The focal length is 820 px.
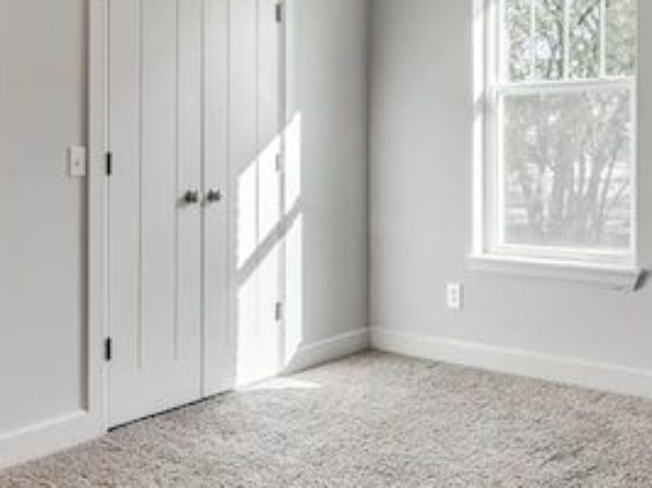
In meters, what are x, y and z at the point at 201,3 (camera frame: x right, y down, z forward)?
(-0.55, -1.09, 3.74)

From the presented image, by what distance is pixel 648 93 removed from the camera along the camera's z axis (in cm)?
343

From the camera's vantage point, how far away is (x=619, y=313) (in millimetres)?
3654

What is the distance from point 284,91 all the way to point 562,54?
1.41 m

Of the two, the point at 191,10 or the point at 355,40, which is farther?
the point at 355,40

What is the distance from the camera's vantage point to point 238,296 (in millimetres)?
4065

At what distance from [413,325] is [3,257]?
212 centimetres

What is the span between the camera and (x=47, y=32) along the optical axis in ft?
10.6

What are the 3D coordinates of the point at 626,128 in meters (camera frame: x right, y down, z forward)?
(1.42, -0.54, 3.65)

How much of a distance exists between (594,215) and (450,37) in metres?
1.22

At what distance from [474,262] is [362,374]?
788 mm

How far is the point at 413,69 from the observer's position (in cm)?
437

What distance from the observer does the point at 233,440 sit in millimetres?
3409

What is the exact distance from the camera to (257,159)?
4085 mm

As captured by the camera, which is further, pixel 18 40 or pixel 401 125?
pixel 401 125

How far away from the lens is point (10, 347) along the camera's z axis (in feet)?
10.7

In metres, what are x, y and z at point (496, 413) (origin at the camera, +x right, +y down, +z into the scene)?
(0.74, 0.71, 3.51)

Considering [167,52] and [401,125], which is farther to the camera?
[401,125]

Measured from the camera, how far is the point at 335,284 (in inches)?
179

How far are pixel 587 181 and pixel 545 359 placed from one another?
2.93 ft

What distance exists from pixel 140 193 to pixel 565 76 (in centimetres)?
203
